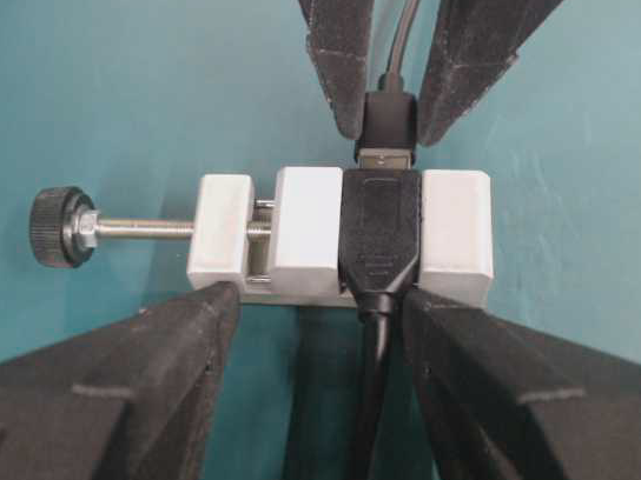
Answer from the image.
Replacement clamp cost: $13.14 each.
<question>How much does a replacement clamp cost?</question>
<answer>A replacement clamp costs $13.14.</answer>
<question>camera to the female connector at <382, 224> distance pls
Answer in mm. Answer in JSON.</question>
<answer>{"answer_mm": 159}</answer>
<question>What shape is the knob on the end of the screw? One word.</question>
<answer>Round</answer>
<question>Given the spot at pixel <39, 225> and the spot at pixel <172, 99>, return the one closer to the camera. Answer in JSON.</question>
<answer>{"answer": "spot at pixel <39, 225>"}</answer>
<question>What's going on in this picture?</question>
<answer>Two pairs of dark gripper fingers are at a white screw clamp holding a black cable connector, with another cable's plug lined up at its end, over a teal surface.</answer>
<question>How far does the spot at pixel <157, 221> lie from the point of view of this shot? Answer in mm. Answer in JSON.</question>
<answer>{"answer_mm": 170}</answer>
<question>Estimate depth: the knobbed screw at <61, 228>. Answer in mm. Answer in JSON.</question>
<answer>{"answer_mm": 165}</answer>
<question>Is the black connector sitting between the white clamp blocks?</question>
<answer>Yes, it's between them.</answer>
